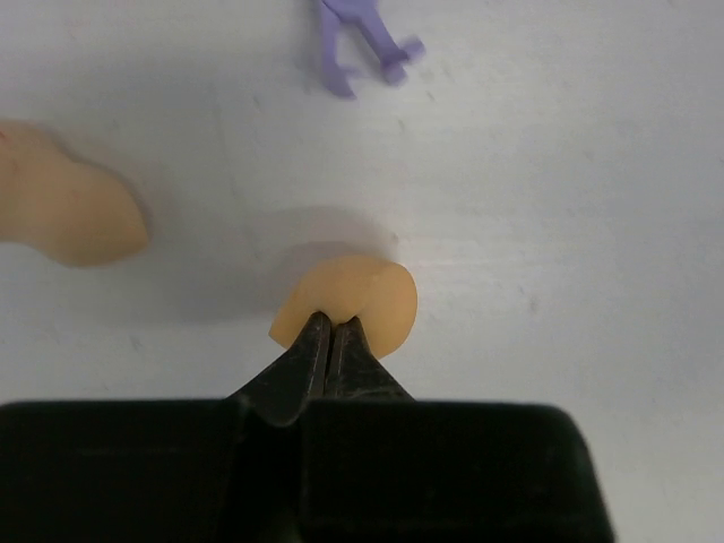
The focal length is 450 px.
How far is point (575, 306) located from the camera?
192mm

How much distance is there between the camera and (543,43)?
0.153 meters

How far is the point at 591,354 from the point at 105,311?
0.685 feet

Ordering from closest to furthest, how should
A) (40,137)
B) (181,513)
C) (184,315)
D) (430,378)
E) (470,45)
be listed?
1. (181,513)
2. (40,137)
3. (470,45)
4. (184,315)
5. (430,378)

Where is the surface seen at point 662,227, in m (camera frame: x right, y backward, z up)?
(0.128, -0.182, 0.020)

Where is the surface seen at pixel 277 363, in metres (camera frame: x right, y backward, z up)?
(-0.017, -0.100, -0.020)

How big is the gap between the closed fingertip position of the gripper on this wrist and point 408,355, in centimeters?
5.5

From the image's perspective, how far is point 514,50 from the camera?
0.503 feet

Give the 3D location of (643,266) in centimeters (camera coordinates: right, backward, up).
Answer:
(12.4, -18.8, 0.4)

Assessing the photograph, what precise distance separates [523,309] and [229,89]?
14.4 centimetres

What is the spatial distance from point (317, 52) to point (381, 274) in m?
0.077

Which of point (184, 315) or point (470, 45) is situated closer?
point (470, 45)

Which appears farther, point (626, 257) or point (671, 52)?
point (626, 257)

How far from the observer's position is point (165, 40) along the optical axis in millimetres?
142

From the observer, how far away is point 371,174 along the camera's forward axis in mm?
164

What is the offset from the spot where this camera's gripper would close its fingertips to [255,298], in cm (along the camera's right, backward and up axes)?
(-3.4, -2.7, 0.8)

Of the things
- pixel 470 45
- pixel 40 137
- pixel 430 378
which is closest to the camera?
pixel 40 137

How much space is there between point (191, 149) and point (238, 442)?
0.137m

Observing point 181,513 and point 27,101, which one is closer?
point 181,513

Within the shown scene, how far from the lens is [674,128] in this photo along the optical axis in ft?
0.552

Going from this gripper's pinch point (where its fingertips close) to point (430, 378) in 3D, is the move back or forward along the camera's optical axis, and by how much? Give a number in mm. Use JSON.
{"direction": "forward", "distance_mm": 48}

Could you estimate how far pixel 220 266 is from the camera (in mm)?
171

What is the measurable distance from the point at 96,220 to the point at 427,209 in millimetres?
113

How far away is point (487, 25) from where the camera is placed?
0.150 meters

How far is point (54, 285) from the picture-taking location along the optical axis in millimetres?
168

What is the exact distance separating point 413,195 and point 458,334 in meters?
0.064

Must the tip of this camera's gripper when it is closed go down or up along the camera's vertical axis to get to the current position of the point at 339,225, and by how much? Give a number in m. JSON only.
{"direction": "up", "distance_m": 0.036}
